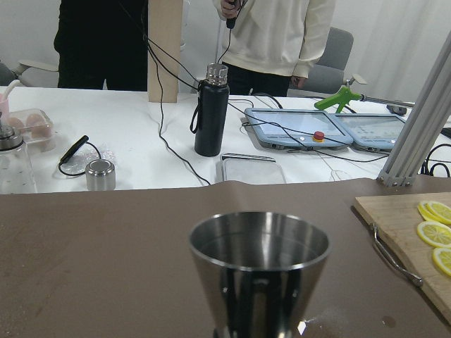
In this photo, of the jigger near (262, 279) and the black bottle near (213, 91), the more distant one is the black bottle.
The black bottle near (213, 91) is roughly 6.8cm across.
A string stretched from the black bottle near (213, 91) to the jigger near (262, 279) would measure 60.2cm.
